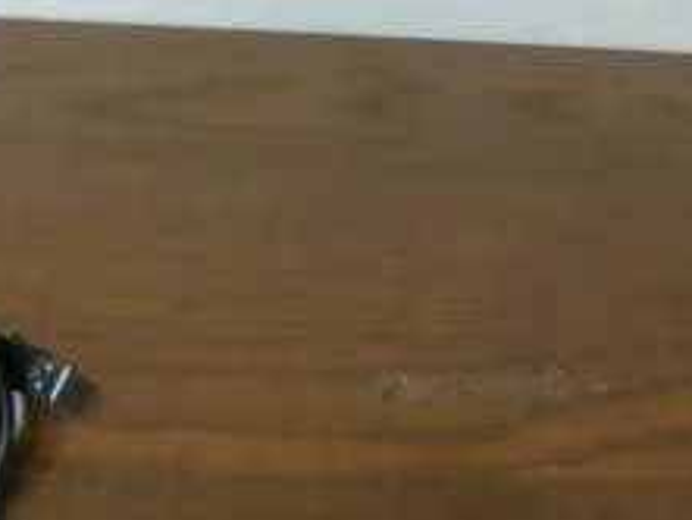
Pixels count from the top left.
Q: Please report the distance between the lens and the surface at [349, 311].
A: around 396mm
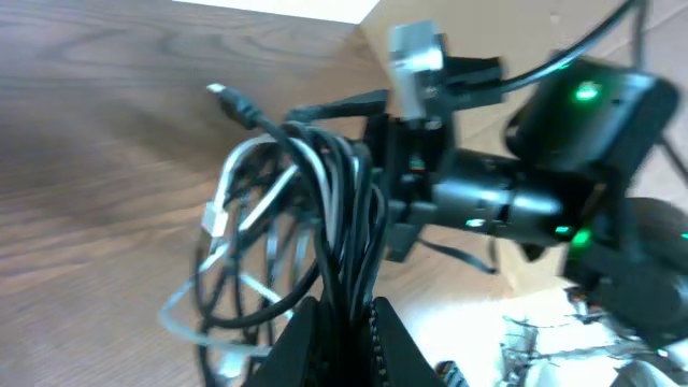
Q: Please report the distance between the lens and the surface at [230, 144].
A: around 505mm
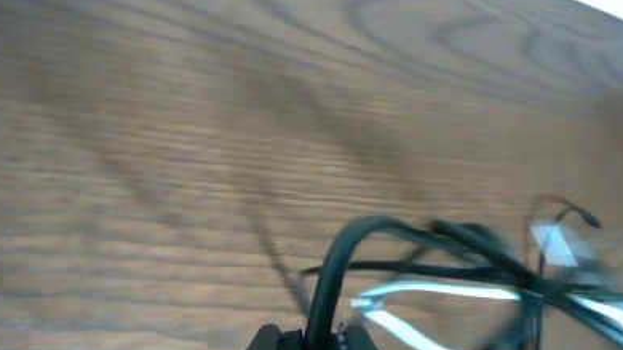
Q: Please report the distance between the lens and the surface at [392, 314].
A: around 384mm
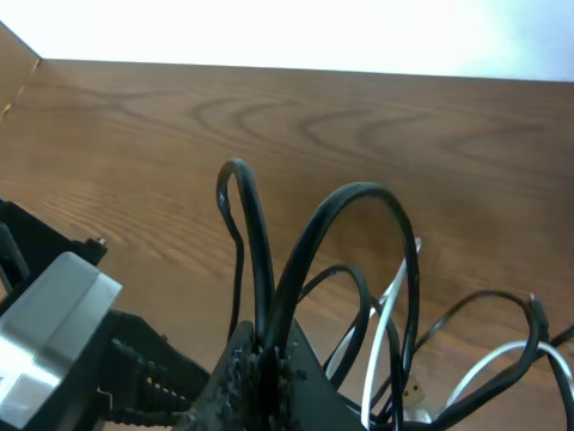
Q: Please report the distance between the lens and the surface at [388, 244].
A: around 469mm
